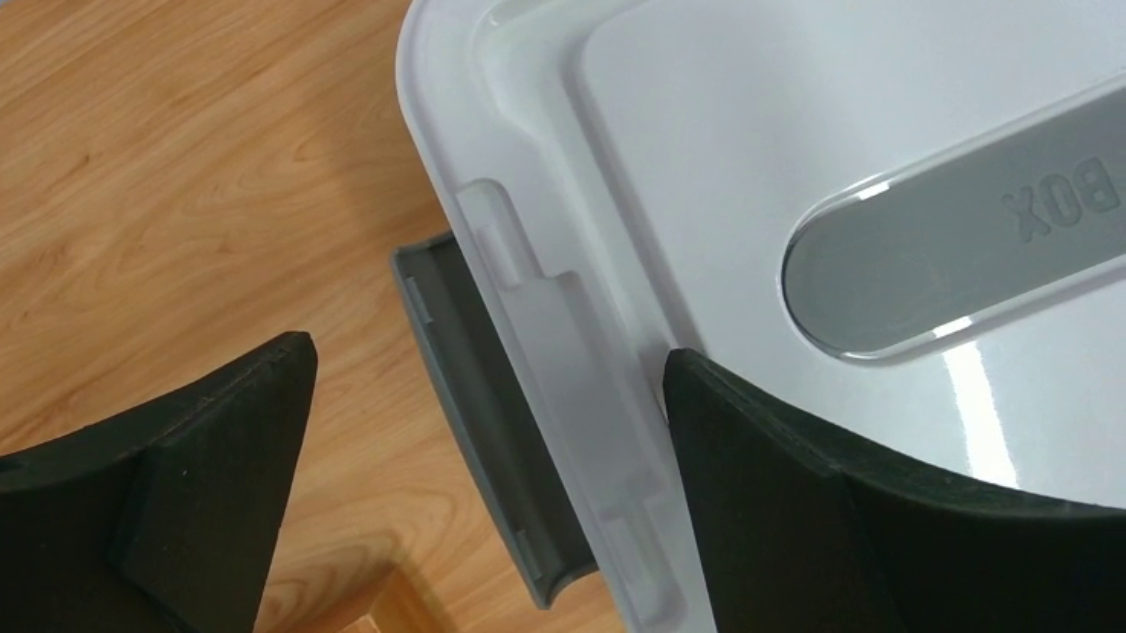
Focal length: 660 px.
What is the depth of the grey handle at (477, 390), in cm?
17.3
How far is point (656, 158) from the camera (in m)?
0.143
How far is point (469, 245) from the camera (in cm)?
15.2
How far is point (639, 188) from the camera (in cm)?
14.4
